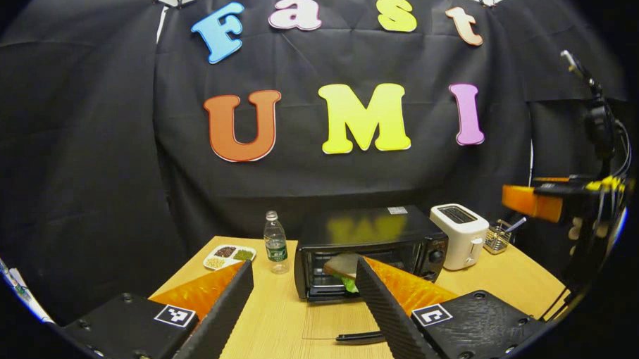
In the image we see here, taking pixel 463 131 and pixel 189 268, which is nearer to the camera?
pixel 189 268

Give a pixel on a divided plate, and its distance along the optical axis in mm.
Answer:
[229, 255], 616 mm

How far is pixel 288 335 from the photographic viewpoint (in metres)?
0.352

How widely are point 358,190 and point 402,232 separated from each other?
37.0 centimetres

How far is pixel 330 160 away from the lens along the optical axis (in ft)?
2.597

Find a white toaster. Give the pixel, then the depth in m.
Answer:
(458,235), 0.474 m

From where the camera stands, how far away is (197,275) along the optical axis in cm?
51.8

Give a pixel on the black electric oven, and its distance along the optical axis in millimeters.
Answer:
(371, 233), 452 millimeters

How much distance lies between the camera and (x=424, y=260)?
0.414 meters

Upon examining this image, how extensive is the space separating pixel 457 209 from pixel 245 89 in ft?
2.840

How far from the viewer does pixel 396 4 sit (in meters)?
0.674

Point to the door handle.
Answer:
(361,336)

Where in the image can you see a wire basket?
(497, 236)

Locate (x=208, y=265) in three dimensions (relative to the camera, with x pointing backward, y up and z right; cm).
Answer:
(-55.4, -29.1, -31.7)

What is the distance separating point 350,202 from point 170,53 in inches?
40.03

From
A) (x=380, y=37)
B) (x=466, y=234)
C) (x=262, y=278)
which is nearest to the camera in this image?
(x=466, y=234)

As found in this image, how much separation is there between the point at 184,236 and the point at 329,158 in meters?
0.727

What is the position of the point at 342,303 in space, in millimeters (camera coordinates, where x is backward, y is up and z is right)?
(-453, -329, 56)

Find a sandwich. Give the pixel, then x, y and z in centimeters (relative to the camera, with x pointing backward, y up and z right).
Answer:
(340,267), at (-47.2, -22.5, 4.9)

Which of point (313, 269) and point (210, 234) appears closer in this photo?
point (313, 269)

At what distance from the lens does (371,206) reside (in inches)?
31.67

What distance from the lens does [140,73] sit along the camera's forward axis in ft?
1.859

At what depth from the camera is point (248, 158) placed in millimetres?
776
